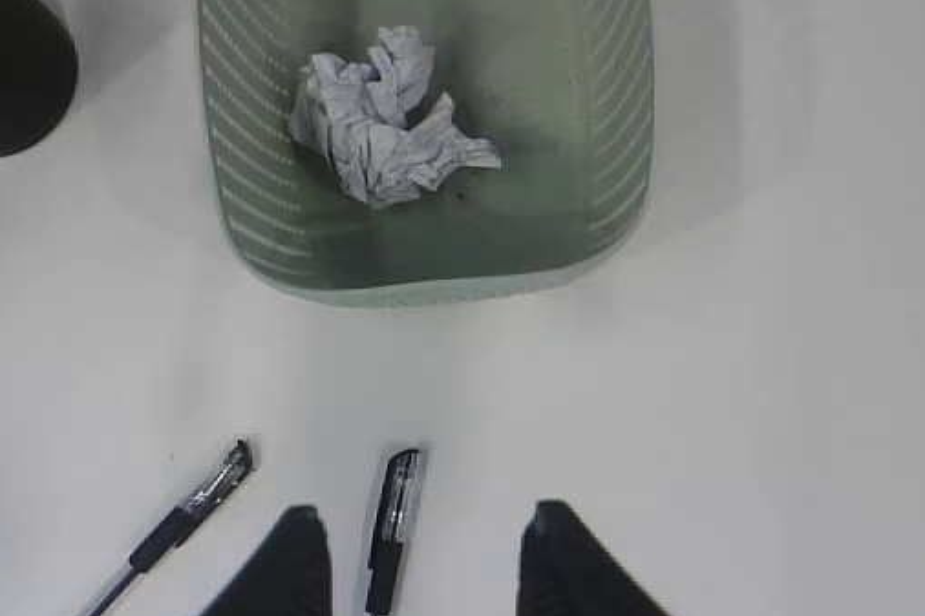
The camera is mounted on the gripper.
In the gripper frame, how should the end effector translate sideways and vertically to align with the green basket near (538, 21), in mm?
59 mm right, then 38 mm up

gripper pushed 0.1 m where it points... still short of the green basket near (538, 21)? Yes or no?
yes

